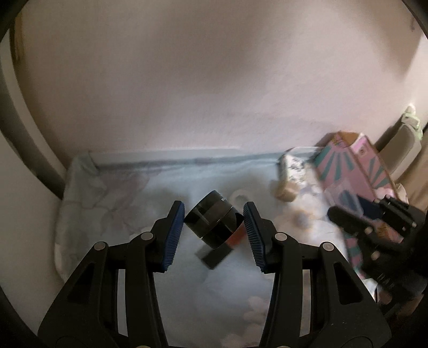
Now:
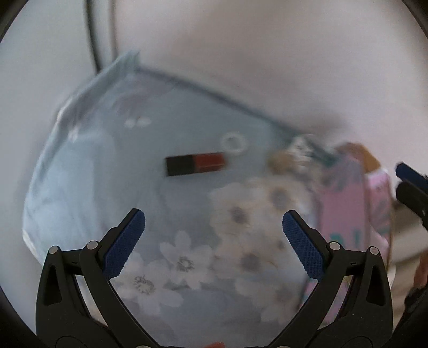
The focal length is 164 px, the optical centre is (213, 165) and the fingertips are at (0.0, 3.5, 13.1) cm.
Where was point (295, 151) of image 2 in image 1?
[293, 173]
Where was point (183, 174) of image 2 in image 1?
[222, 259]
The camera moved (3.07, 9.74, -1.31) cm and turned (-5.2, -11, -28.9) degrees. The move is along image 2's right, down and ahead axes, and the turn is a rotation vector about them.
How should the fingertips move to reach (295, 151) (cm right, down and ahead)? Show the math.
Match in image 1: (293, 173)
Lens distortion: too large to triangulate
Estimated depth ≈ 26.8 cm
Right of the camera ≈ 14.6 cm
Down from the camera ≈ -2.4 cm
From the fingertips = (right, down, depth) - fingertips = (14.6, -2.4, 26.8) - (0.0, 3.5, 13.1) = (14.6, -5.9, 13.7) cm
Between the fingers? no
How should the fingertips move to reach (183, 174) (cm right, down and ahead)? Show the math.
Match in image 1: (222, 259)
Lens distortion: too large to triangulate
Estimated depth ≈ 21.2 cm
Right of the camera = (x - centre x) · depth / focal length = (183 - 213) · 21.2 / 164 = -3.9 cm
Down from the camera = (y - centre y) · depth / focal length = (174 - 165) · 21.2 / 164 = 1.2 cm
From the fingertips = (right, down, depth) - fingertips = (-3.9, 1.2, 21.2) - (0.0, 3.5, 13.1) = (-3.9, -2.3, 8.1) cm
Between the fingers? no
